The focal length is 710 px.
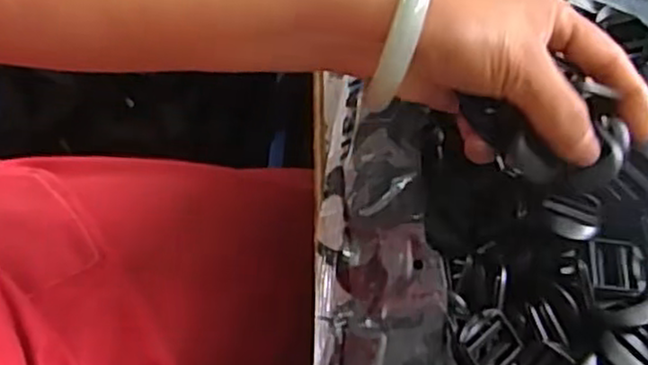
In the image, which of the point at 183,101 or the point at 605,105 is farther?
the point at 183,101

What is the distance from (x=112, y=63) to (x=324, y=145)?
0.13 meters

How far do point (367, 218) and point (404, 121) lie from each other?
0.206 ft

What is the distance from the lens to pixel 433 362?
34.1 cm

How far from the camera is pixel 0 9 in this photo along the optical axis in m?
0.31

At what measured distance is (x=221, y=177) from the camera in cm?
48.2

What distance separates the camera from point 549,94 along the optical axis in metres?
0.32

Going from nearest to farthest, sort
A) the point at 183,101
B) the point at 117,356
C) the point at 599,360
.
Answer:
the point at 599,360 < the point at 117,356 < the point at 183,101

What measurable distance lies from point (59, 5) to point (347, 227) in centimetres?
17.8

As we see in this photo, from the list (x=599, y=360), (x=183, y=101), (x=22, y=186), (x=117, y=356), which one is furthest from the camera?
(x=183, y=101)

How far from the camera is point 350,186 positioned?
0.38 m

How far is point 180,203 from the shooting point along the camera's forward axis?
0.46 metres

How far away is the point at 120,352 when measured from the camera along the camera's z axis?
15.79 inches

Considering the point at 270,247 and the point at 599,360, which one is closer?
the point at 599,360

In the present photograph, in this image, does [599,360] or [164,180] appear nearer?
[599,360]

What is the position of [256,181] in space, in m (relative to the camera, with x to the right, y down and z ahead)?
(-0.047, -0.001, 0.489)

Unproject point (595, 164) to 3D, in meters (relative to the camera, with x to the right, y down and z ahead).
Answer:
(0.127, -0.008, 0.340)

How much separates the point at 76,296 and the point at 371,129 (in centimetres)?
19.5

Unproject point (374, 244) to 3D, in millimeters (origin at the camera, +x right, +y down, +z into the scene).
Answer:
(26, 32, 367)

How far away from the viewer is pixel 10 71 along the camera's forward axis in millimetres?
878

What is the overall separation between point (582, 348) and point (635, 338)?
0.03m

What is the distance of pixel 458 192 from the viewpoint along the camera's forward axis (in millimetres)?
395

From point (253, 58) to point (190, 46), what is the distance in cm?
3.0
